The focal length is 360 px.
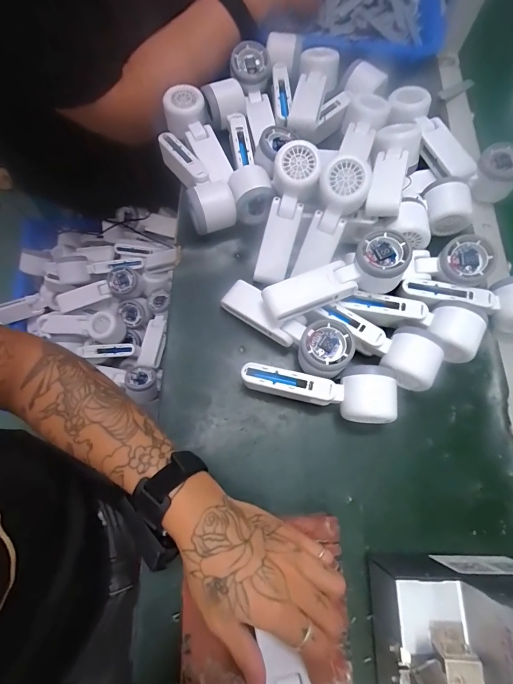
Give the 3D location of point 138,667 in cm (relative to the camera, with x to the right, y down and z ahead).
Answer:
(-10.9, 29.9, 32.9)

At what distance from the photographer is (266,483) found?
1.263 feet

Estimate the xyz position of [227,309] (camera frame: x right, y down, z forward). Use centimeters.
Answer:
(-3.6, -4.0, 44.2)

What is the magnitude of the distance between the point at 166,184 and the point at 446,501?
0.744 meters

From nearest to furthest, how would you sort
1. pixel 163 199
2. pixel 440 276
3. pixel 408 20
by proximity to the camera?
1. pixel 440 276
2. pixel 408 20
3. pixel 163 199

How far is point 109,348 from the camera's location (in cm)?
66.0

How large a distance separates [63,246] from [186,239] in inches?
19.95

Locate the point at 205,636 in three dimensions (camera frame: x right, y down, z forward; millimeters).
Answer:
(-44, 254, 307)

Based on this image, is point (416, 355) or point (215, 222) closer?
point (416, 355)

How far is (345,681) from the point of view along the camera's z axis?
297mm

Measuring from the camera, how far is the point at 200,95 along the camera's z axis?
0.478 meters

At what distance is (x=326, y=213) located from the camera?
41.5 centimetres

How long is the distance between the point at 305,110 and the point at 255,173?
123 millimetres

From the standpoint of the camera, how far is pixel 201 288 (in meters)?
0.454

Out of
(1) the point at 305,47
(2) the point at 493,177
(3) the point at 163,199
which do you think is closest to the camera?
(2) the point at 493,177

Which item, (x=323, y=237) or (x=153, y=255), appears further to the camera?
(x=153, y=255)

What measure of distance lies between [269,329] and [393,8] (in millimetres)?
583

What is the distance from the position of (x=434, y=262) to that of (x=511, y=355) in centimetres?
14.3

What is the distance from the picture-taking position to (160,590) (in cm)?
35.0

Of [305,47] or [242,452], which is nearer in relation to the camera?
[242,452]

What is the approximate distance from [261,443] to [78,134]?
582mm

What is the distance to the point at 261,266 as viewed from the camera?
17.59 inches

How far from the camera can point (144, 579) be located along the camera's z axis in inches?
13.91
